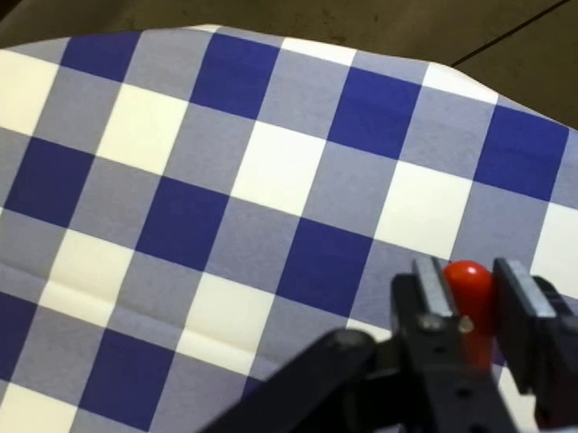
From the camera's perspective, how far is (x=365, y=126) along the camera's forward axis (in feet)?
1.039

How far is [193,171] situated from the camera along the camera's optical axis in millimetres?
332

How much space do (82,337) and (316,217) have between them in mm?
142

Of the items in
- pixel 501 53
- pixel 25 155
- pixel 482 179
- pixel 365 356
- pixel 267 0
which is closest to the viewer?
pixel 365 356

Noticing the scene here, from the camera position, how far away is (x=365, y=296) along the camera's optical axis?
0.983 ft

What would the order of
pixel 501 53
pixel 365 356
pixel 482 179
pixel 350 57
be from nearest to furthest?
pixel 365 356
pixel 482 179
pixel 350 57
pixel 501 53

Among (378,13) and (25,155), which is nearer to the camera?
(25,155)

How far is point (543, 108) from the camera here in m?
1.057

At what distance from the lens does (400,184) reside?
0.307 metres

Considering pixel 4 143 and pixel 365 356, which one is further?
pixel 4 143

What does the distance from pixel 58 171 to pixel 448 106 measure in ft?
0.729

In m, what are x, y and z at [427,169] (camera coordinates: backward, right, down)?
(-0.306, 0.075, -0.025)

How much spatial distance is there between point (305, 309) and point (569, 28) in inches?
40.18

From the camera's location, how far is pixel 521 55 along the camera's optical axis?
1.082m

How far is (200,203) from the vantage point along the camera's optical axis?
328mm

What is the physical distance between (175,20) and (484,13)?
2.064 ft

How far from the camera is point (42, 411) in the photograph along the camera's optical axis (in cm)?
32.4

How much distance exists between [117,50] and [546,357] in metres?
0.307

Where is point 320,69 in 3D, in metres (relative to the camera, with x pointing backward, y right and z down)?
(-0.328, 0.019, -0.082)

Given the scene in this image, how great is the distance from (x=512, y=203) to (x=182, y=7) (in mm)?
1100

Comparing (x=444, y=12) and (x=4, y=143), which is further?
(x=444, y=12)

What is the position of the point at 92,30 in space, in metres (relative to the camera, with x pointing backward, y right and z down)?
(-1.288, -0.406, -0.391)

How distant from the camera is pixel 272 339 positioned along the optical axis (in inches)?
12.04
